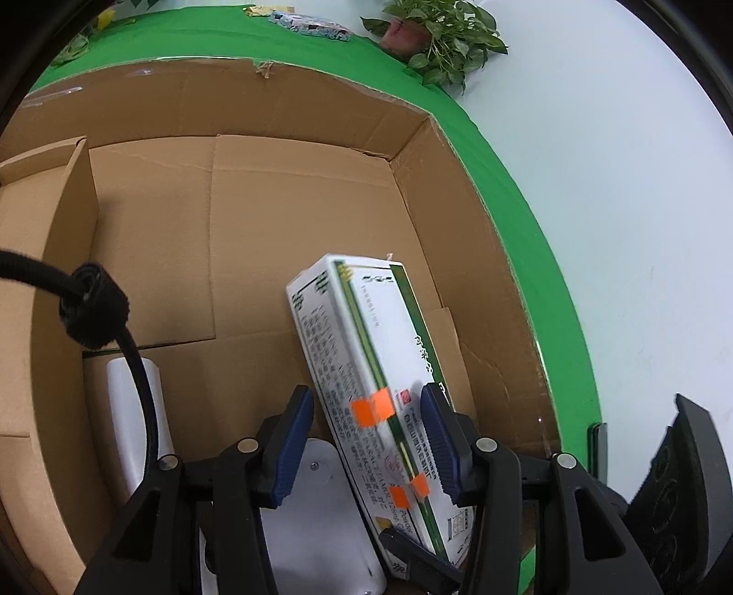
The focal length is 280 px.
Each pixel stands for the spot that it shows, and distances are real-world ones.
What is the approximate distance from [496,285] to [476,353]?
2.11 inches

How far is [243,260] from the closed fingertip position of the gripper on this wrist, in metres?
0.10

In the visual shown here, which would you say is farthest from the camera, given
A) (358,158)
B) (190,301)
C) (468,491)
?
(358,158)

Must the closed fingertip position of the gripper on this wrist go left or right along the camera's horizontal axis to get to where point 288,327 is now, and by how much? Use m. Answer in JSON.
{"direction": "left", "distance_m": 0.044}

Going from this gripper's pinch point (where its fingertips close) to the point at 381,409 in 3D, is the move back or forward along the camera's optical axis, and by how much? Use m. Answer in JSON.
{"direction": "back", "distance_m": 0.024}

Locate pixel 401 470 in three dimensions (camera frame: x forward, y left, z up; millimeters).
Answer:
(103, -14, -63)

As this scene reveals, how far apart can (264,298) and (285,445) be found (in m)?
0.10

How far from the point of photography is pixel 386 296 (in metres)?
0.12

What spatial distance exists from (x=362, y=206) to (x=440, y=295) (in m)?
0.10

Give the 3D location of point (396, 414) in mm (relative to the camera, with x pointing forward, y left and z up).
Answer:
(110, -12, -39)

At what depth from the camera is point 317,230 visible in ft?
0.61

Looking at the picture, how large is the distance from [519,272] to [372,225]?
0.819 ft

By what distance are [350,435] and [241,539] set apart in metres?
0.07

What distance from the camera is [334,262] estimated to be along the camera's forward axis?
0.11 meters

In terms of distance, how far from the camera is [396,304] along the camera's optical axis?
0.13 meters

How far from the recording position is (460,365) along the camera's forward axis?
0.21m

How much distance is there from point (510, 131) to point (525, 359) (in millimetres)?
659

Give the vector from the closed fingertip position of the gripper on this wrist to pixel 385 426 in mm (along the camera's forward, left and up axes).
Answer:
(-25, -7, -8)

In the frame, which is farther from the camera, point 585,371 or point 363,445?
point 585,371

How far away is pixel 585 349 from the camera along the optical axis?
440 mm

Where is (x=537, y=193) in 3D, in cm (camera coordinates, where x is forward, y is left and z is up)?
(51.2, -38.6, 28.3)

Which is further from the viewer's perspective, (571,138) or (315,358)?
(571,138)

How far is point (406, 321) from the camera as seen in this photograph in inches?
5.07

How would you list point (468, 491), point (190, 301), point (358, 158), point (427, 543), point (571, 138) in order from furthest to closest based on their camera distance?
point (571, 138), point (358, 158), point (190, 301), point (427, 543), point (468, 491)

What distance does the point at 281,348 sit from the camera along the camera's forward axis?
148 millimetres

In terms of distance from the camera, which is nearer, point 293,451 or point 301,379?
point 293,451

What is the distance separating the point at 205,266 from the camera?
5.50 inches
